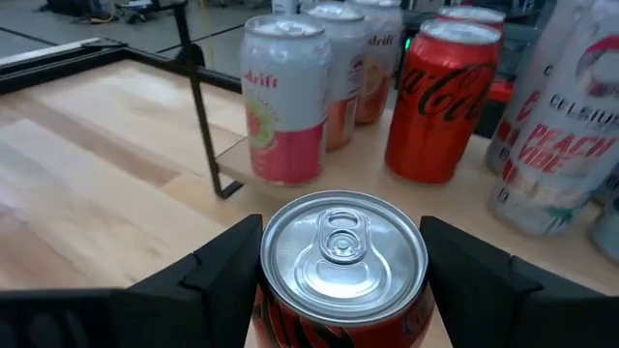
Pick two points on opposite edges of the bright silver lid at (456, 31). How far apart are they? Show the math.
True size ≈ 5.4 cm
Edges: (421, 27), (500, 37)
Size in the image = √((500 - 421)² + (37 - 27)²) = 80 px
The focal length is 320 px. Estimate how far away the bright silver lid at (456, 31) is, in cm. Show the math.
Distance = focal length × true size / size in the image = 320 × 5.4 / 80 = 21.6 cm
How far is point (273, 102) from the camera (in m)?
0.218
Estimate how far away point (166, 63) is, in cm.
58.8
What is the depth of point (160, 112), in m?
0.465
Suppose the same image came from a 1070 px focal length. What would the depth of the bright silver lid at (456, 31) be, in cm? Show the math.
Distance = focal length × true size / size in the image = 1070 × 5.4 / 80 = 72.2 cm
